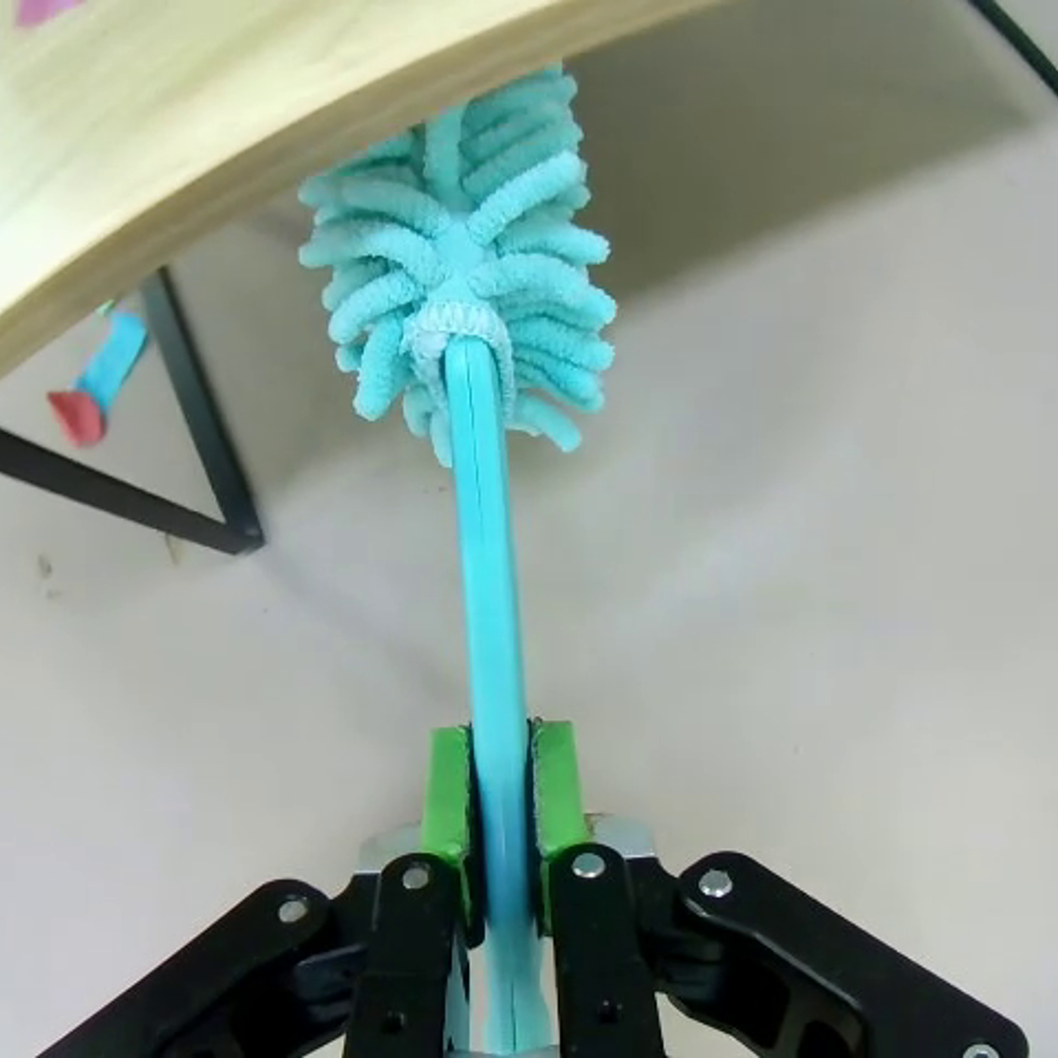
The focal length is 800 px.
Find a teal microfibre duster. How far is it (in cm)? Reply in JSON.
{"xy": [446, 232], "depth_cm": 14.8}
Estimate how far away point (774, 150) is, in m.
0.261
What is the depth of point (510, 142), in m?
0.149
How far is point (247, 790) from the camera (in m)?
0.257
